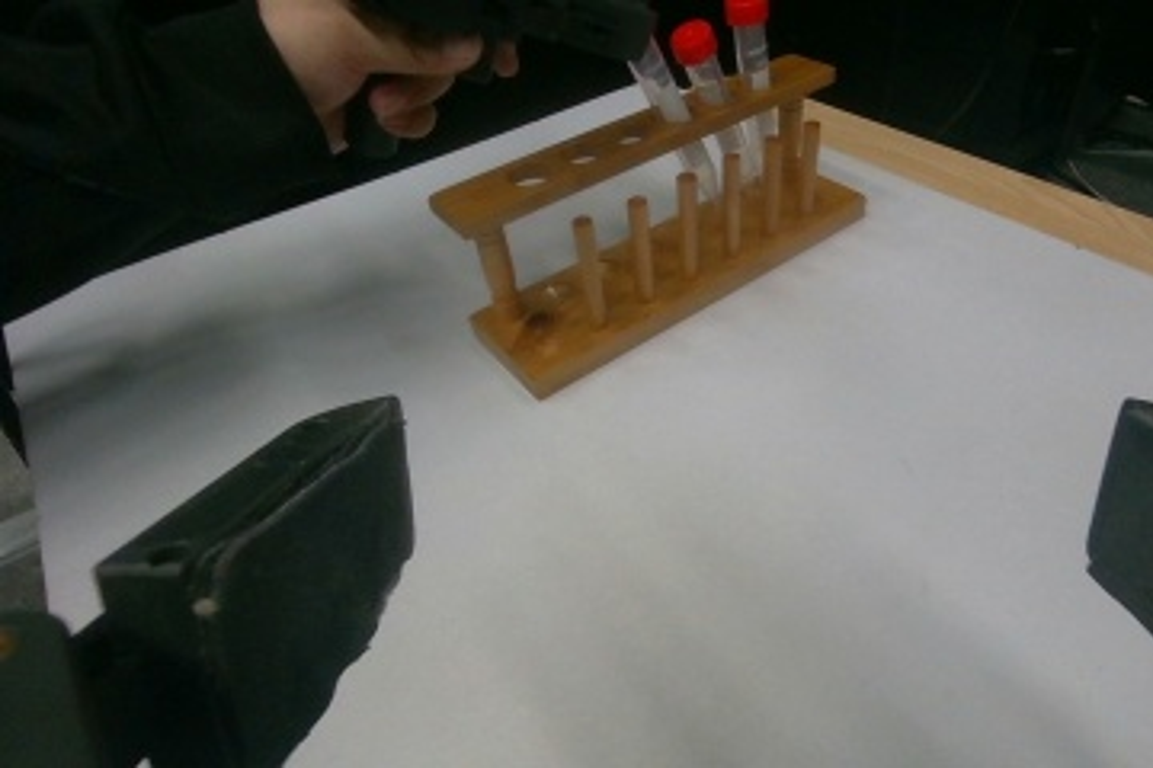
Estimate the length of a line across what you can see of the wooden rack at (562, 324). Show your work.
Actual size ≈ 19.3 cm
Opposite edges: (491, 294), (814, 162)
Size in the image = √((814 - 491)² + (294 - 162)²) = 349 px
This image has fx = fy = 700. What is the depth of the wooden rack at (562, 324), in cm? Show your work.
Depth = focal length × actual size / size in the image = 700 × 19.3 / 349 = 38.7 cm
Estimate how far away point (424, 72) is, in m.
0.29
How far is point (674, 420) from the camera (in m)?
0.32
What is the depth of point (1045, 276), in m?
0.38
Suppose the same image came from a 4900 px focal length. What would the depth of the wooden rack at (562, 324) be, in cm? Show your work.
Depth = focal length × actual size / size in the image = 4900 × 19.3 / 349 = 271.0 cm
